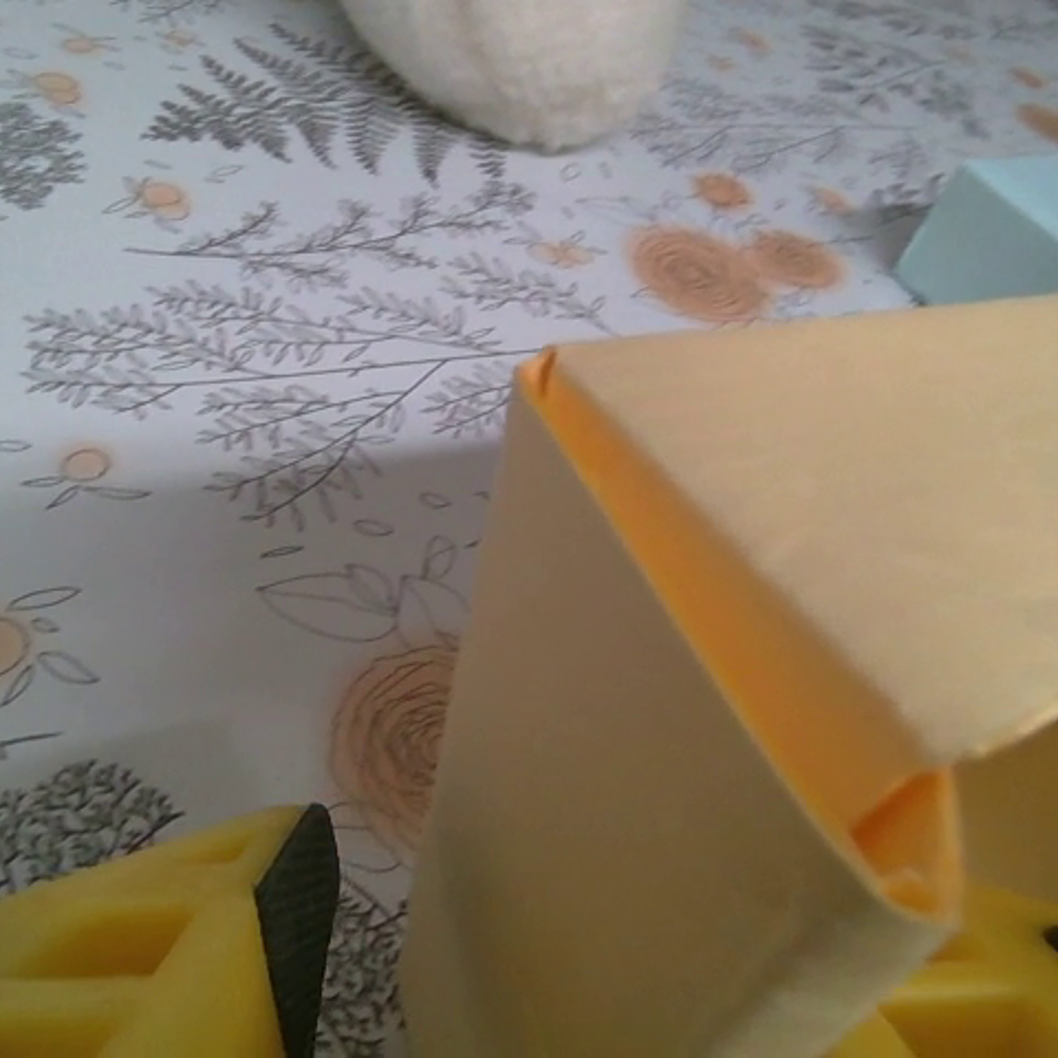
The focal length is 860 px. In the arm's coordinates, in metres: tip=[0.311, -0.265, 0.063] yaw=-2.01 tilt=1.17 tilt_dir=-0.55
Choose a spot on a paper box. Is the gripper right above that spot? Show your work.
Paper box: at (803, 563)
Going straight down, the gripper lands at: (495, 844)
Offset right in the image ≈ 0.003 m
Offset up in the image ≈ -0.005 m (as if seen from straight overhead; perspective puts the point's pixel above the landing spot)
Image right, in the arm's axes = (cos(yaw), sin(yaw)) = (cos(-2.01), sin(-2.01)) = (-0.425, -0.905)
Image up, in the arm's axes = (-sin(yaw), cos(yaw)) = (0.905, -0.425)
Move = offset right × image right + offset up × image up = 0.003 × (-0.425, -0.905) + (-0.005) × (0.905, -0.425) = (-0.006, -0.001) m
Target = tip + move = (0.311, -0.265) + (-0.006, -0.001) = (0.305, -0.266) m
Distance to move = √((-0.006)² + (-0.001)²) = 0.006 m
Lined up (within 0.02 m)? 0.006 < 0.02, so yes
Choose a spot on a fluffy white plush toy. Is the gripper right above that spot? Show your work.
Fluffy white plush toy: at (552, 76)
Going straight down, the gripper lands at: (495, 844)
Offset right in the image ≈ 0.020 m
Offset up in the image ≈ 0.219 m
Image right, in the arm's axes = (cos(yaw), sin(yaw)) = (cos(-2.01), sin(-2.01)) = (-0.425, -0.905)
Image up, in the arm's axes = (-sin(yaw), cos(yaw)) = (0.905, -0.425)
Move = offset right × image right + offset up × image up = 0.020 × (-0.425, -0.905) + 0.219 × (0.905, -0.425) = (0.190, -0.111) m
Target = tip + move = (0.311, -0.265) + (0.190, -0.111) = (0.501, -0.376) m
Distance to move = √(0.190² + (-0.111)²) = 0.220 m
Lined up (within 0.02 m)? 0.220 ≥ 0.02, so no
